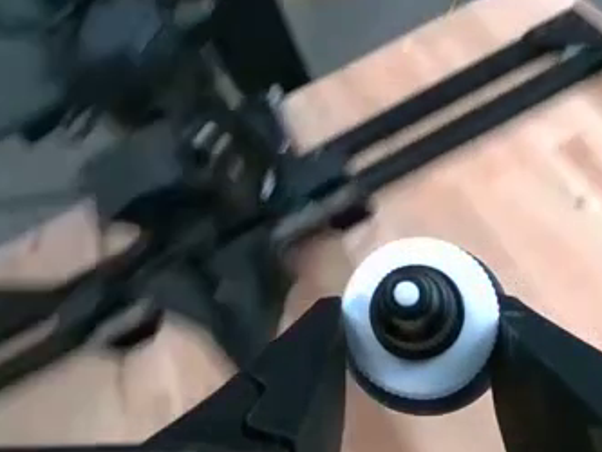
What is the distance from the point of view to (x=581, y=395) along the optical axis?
6.5 centimetres

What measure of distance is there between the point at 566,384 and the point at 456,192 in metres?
0.47

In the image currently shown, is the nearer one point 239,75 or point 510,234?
point 510,234

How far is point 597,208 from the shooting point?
458 mm

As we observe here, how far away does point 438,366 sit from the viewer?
0.313ft

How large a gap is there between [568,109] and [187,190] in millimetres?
391

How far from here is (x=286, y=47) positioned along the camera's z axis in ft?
2.38

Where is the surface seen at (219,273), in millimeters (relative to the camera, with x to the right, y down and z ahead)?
(-42, 25, 316)

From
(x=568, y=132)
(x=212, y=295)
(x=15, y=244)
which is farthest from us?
(x=15, y=244)

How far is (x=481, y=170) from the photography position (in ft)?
1.72

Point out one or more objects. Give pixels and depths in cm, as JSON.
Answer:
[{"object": "white-capped bottle", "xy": [422, 322], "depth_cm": 9.6}]

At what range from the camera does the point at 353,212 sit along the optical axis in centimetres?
33.7

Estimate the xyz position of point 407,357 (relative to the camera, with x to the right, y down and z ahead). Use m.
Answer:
(0.018, 0.022, 0.097)

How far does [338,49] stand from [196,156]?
1.83 meters

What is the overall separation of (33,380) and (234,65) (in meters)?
0.40

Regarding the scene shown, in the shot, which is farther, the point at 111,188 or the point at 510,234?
the point at 510,234

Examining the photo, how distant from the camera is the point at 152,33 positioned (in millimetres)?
314

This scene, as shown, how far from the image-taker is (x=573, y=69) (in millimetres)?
533
